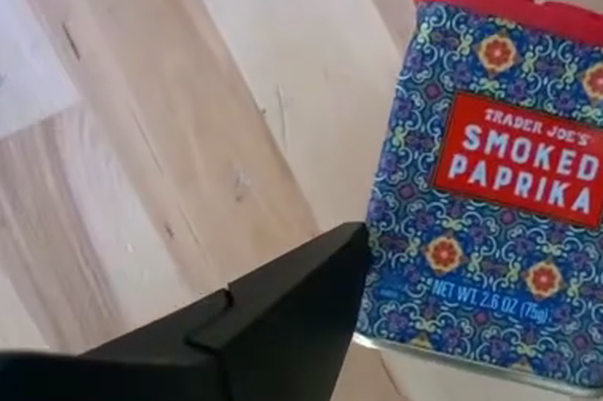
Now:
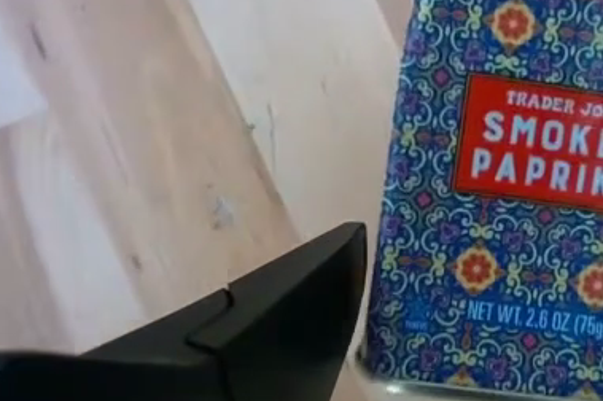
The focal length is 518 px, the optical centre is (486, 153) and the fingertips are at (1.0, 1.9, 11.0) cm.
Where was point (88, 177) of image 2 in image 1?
[123, 158]
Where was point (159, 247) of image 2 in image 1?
[188, 217]
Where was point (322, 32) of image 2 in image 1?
[322, 25]
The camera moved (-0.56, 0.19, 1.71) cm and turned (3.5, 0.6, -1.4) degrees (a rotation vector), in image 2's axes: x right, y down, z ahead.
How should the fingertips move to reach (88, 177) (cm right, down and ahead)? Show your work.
In image 1: (123, 158)
Lens distortion: small
Corrected for the turn = (123, 158) rotated by (-3.5, -0.6, 1.4) degrees = (114, 181)
Parallax in x = 114 − 88 = 26 px
Pixels from centre = 114 − 486 = -372 px
Depth = (focal length × move right − pixels from centre × move ahead) / parallax = (518 × (-0.56) − (-372) × 1.71) / 26 = (-290.08 − (-636.12)) / 26 = 346.04 / 26 = 13.3 cm
Right of the camera ≈ -10.4 cm
Down from the camera ≈ 0.6 cm
Offset = (right, down, depth) − fingertips = (-10.4, 0.6, 13.3) − (1.0, 1.9, 11.0) = (-11.4, -1.3, 2.3) cm
Would closing now pinch that exact spot? no
